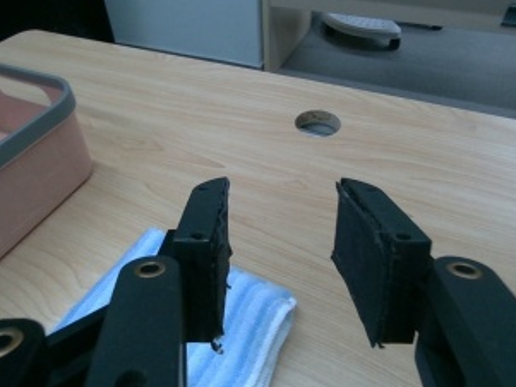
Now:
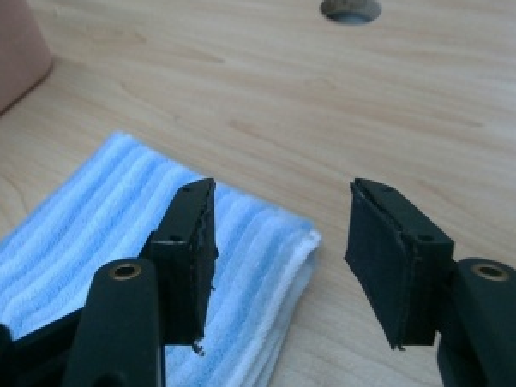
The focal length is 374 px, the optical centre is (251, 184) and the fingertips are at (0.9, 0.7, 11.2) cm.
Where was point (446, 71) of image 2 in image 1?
[388, 174]
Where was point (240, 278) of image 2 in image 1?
[242, 331]
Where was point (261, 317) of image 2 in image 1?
[256, 357]
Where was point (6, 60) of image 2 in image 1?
[63, 171]
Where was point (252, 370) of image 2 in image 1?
out of view
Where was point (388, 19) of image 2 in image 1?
[345, 132]
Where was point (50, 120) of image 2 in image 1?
[93, 214]
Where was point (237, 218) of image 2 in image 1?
[239, 289]
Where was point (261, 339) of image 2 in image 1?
[257, 373]
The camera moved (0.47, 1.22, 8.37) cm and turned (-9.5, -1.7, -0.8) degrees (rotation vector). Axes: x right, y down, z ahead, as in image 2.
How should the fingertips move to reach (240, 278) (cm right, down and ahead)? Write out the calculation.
Match in image 1: (242, 331)
Lens distortion: small, but the shift is too small to rely on once the turn is undone
Estimated depth ≈ 14.9 cm
Right of the camera = (x - centre x) * depth / focal length = (240 - 251) * 14.9 / 374 = -0.4 cm
Down from the camera = (y - centre y) * depth / focal length = (278 - 184) * 14.9 / 374 = 3.7 cm
From the fingertips = (right, down, depth) - fingertips = (-0.4, 3.7, 14.9) - (0.9, 0.7, 11.2) = (-1.3, 3.0, 3.7) cm
If I closed now, would that point be between the fingertips? no
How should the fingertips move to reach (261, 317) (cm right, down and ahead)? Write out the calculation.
Match in image 1: (256, 357)
Lens distortion: small
With the camera's turn undone = (256, 357) rotated by (9.5, 1.7, 0.8) degrees = (265, 287)
Disparity in y = 287 - 317 = -30 px
Pixels from centre = 287 - 184 = 103 px
Depth = (focal length * move down - pixels from centre * move ahead) / disparity = (374 * 1.22 - 103 * 8.37) / (-30) = (456.28 - 862.11) / (-30) = -405.83 / (-30) = 13.5 cm
Right of the camera = (x - centre x) * depth / focal length = (261 - 251) * 13.5 / 374 = 0.4 cm
Down from the camera = (y - centre y) * depth / focal length = (317 - 184) * 13.5 / 374 = 4.8 cm
From the fingertips = (right, down, depth) - fingertips = (0.4, 4.8, 13.5) - (0.9, 0.7, 11.2) = (-0.5, 4.1, 2.3) cm
If I closed now, would that point be between the fingertips? no
